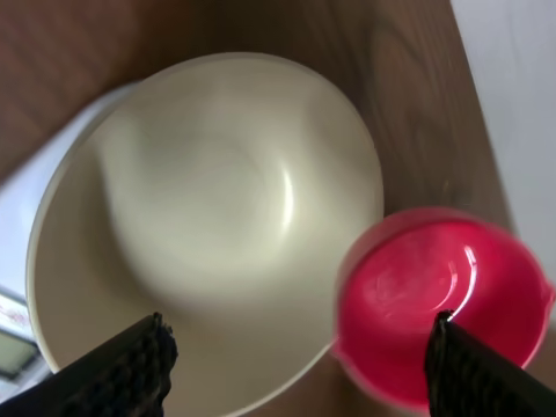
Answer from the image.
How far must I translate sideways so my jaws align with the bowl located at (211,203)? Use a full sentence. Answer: The arm's lateral step to align the jaws with the bowl located at (211,203) is 2.1 inches to the left.
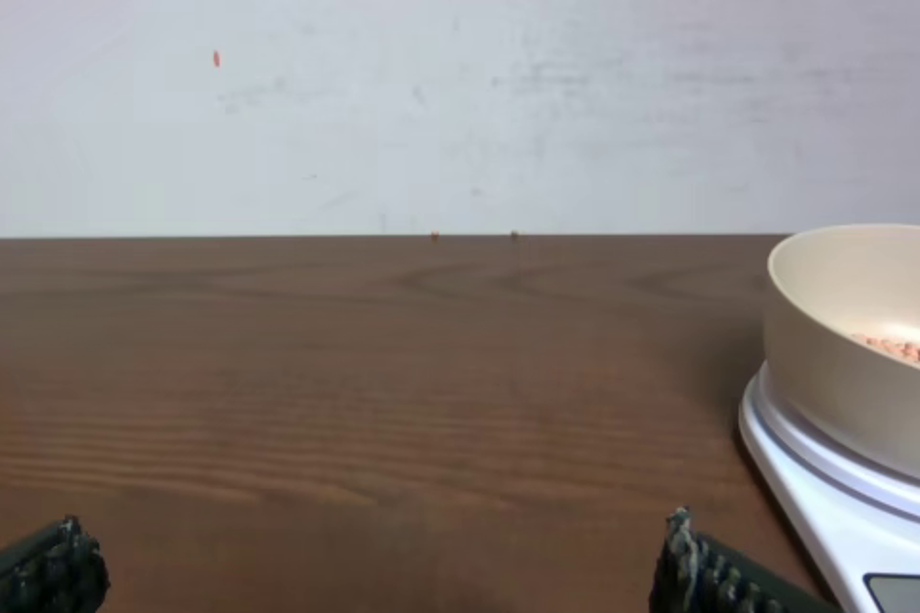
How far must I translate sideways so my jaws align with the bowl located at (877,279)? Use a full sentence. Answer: The arm's lateral step to align the jaws with the bowl located at (877,279) is 10.9 inches to the right.
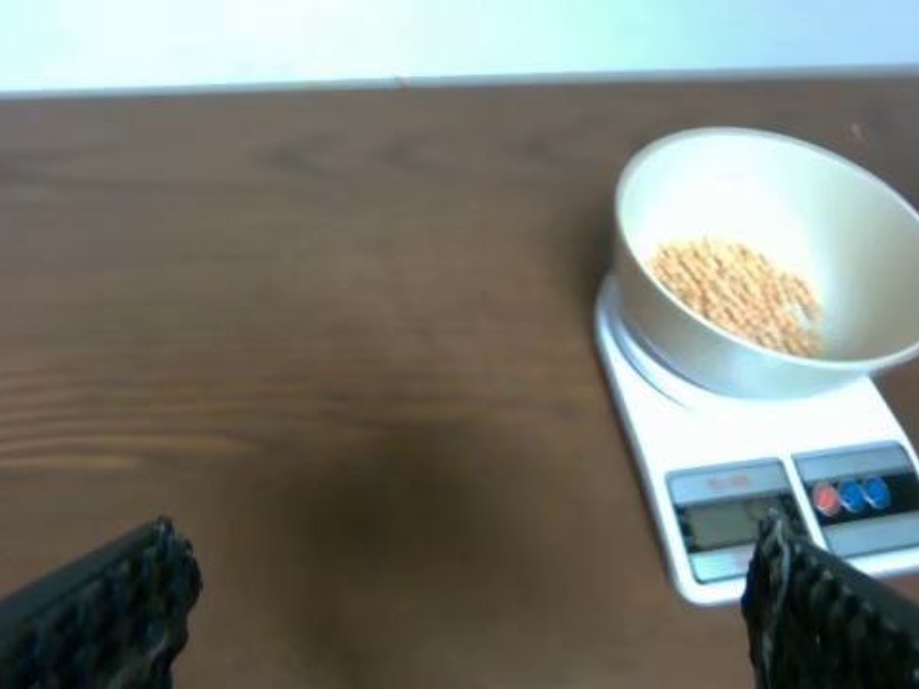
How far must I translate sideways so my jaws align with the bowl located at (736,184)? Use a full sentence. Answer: The arm's lateral step to align the jaws with the bowl located at (736,184) is 6.1 inches to the right.
